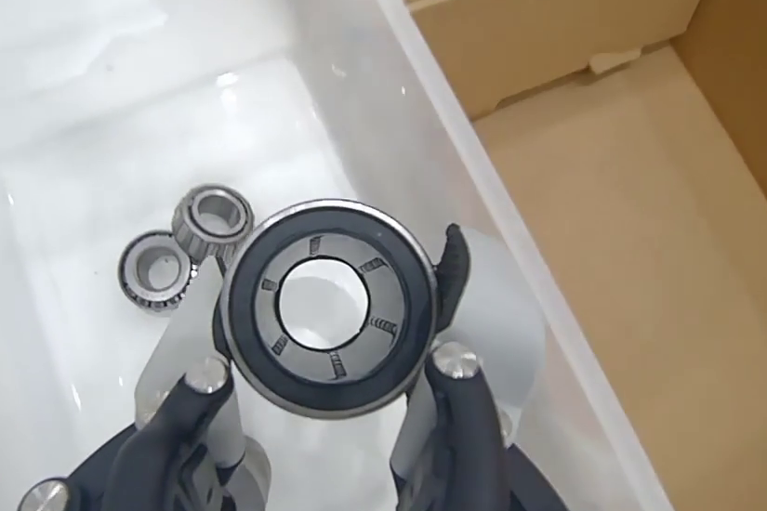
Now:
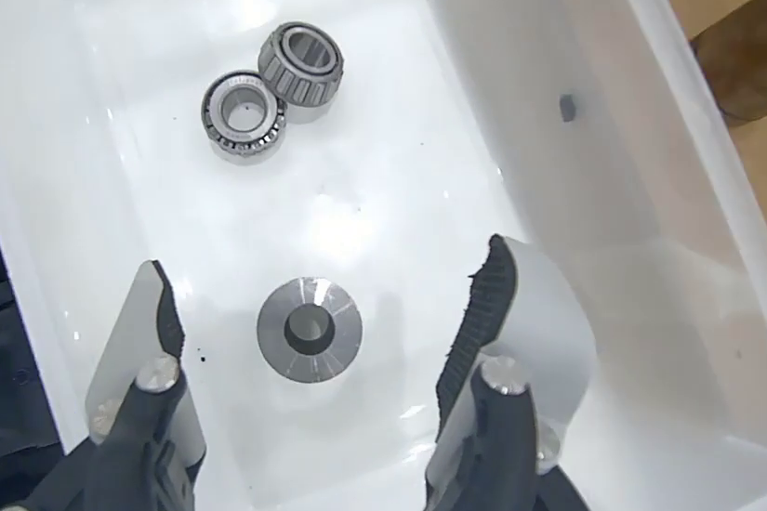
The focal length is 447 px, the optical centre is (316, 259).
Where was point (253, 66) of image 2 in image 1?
[167, 226]
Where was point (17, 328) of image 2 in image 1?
out of view
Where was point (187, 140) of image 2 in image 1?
[107, 295]
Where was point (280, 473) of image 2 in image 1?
out of view
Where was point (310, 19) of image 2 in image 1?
[222, 179]
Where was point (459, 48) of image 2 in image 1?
[368, 196]
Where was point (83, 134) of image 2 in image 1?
[4, 292]
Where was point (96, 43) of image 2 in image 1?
[21, 201]
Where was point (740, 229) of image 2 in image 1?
[607, 420]
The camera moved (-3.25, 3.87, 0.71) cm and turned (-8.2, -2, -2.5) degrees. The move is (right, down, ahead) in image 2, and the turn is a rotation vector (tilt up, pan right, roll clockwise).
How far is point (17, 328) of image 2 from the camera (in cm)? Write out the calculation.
In image 1: out of view, so can't triangulate
Depth ≈ 52.1 cm
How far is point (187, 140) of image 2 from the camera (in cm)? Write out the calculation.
In image 1: (107, 295)
Lens distortion: small
Corrected for the turn = (107, 295) rotated by (8.2, 2, 2.5) degrees = (126, 222)
Shift in y = 222 - 140 = 82 px
Pixels from centre = 222 - 259 = -37 px
Depth = (focal length × move down - pixels from centre × move ahead) / shift = (447 × 3.87 - (-37) × 0.71) / 82 = (1729.89 - (-26.27)) / 82 = 1756.16 / 82 = 21.4 cm
